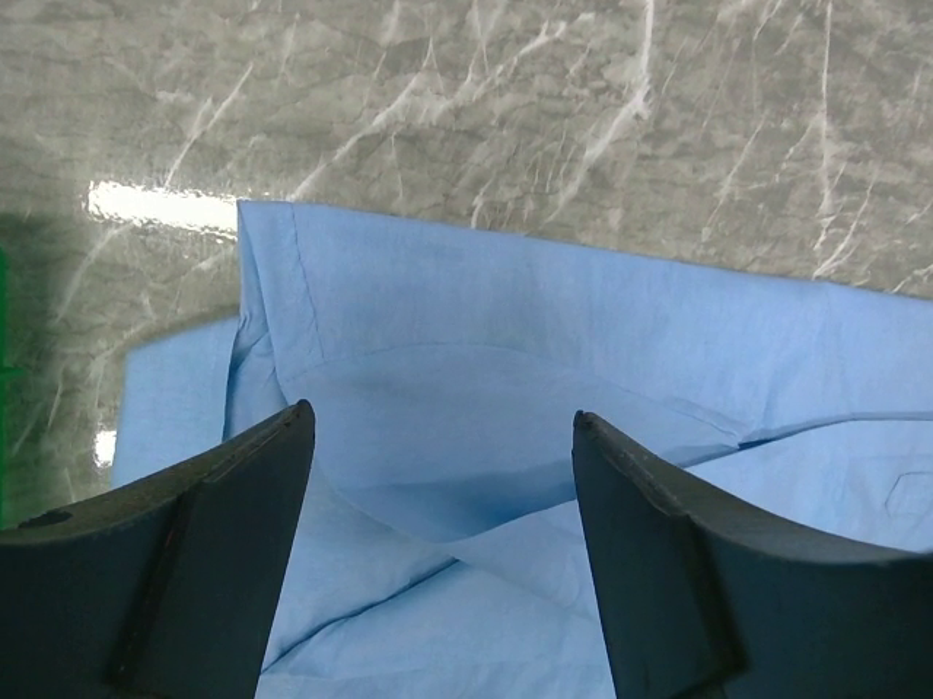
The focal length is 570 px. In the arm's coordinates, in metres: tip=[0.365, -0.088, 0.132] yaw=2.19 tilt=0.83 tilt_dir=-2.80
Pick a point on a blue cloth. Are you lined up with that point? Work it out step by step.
Blue cloth: pixel (445, 348)
Where the gripper would land if lowered vertically: (383, 369)
Offset right in the picture: about 0.028 m
Offset up in the picture: about 0.008 m
Picture right, in the arm's axes = (cos(yaw), sin(yaw)) = (cos(2.19), sin(2.19)) = (-0.580, 0.814)
Picture up, in the arm's axes = (-sin(yaw), cos(yaw)) = (-0.814, -0.580)
Move = offset right * picture right + offset up * picture up = 0.028 * (-0.580, 0.814) + 0.008 * (-0.814, -0.580) = (-0.023, 0.018) m
New position = tip + move = (0.365, -0.088) + (-0.023, 0.018) = (0.342, -0.070) m
Distance to move = sqrt((-0.023)^2 + 0.018^2) = 0.029 m
Lined up (within 0.02 m)? 0.029 >= 0.02, so no
